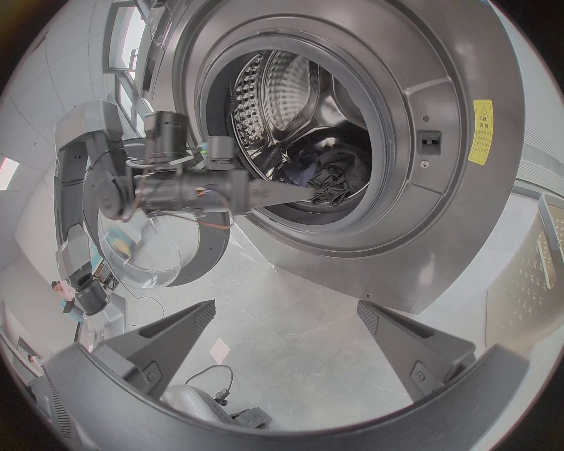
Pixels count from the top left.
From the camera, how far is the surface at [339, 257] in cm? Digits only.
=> 30.7
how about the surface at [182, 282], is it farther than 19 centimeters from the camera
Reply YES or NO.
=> YES
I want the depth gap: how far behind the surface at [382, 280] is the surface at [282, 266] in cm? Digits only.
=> 33.7
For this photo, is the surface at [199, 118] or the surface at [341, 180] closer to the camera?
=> surface at [199, 118]
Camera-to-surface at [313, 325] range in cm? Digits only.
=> 43.4
